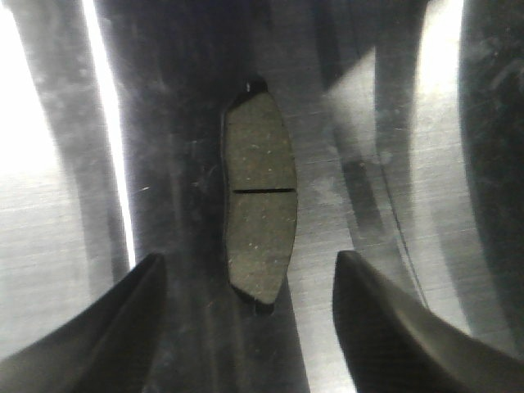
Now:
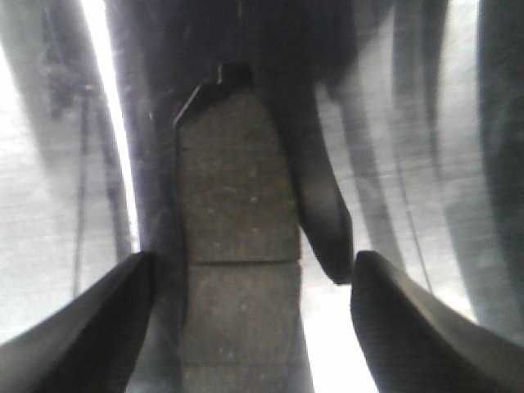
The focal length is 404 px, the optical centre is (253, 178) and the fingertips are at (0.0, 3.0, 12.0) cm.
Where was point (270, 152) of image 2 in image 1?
[278, 125]
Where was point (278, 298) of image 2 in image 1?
[284, 211]
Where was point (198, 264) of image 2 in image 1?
[237, 191]
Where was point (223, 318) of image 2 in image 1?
[251, 224]
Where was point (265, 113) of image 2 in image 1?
[274, 103]
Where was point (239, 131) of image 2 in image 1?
[260, 113]
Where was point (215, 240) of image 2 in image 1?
[247, 176]
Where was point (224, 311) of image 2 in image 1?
[252, 219]
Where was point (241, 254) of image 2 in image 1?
[262, 184]
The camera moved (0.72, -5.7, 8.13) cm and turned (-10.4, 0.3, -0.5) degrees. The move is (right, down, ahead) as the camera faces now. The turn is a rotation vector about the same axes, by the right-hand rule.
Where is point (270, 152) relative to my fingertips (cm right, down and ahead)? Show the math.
In image 1: (278, 125)
Lens distortion: small
Without the rotation = (278, 125) rotated by (10.4, -0.3, 0.5) degrees = (278, 48)
Disparity in y = 48 − 152 = -104 px
Pixels from centre = 48 − 178 = -130 px
Depth = (focal length × move down − pixels from centre × move ahead) ÷ disparity = (404 × (-5.7) − (-130) × 8.13) ÷ (-104) = (-2302.8 − (-1056.9)) ÷ (-104) = -1245.9 ÷ (-104) = 12.0 cm
Right of the camera = (x − centre x) × depth ÷ focal length = (270 − 253) × 12.0 ÷ 404 = 0.5 cm
Down from the camera = (y − centre y) × depth ÷ focal length = (152 − 178) × 12.0 ÷ 404 = -0.8 cm
From the fingertips = (right, down, depth) − fingertips = (0.5, -0.8, 12.0) − (0.0, 3.0, 12.0) = (0.5, -3.8, 0.0) cm
Between the fingers? no
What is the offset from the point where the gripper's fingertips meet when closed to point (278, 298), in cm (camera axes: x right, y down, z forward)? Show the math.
In image 1: (284, 211)
Lens distortion: small
Without the rotation = (284, 211) rotated by (10.4, -0.3, 0.5) degrees = (282, 138)
Disparity in y = 138 − 298 = -160 px
Pixels from centre = 138 − 178 = -40 px
Depth = (focal length × move down − pixels from centre × move ahead) ÷ disparity = (404 × (-5.7) − (-40) × 8.13) ÷ (-160) = (-2302.8 − (-325.2)) ÷ (-160) = -1977.6 ÷ (-160) = 12.4 cm
Right of the camera = (x − centre x) × depth ÷ focal length = (278 − 253) × 12.4 ÷ 404 = 0.8 cm
Down from the camera = (y − centre y) × depth ÷ focal length = (298 − 178) × 12.4 ÷ 404 = 3.7 cm
From the fingertips = (right, down, depth) − fingertips = (0.8, 3.7, 12.4) − (0.0, 3.0, 12.0) = (0.8, 0.7, 0.4) cm
Between the fingers? yes
